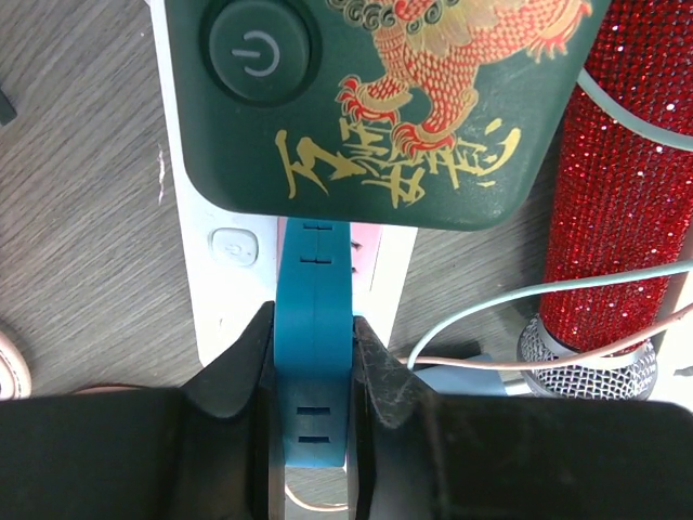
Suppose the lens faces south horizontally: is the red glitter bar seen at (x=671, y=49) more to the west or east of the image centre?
west

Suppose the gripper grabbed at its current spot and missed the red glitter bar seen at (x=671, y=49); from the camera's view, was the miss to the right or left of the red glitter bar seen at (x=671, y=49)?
left

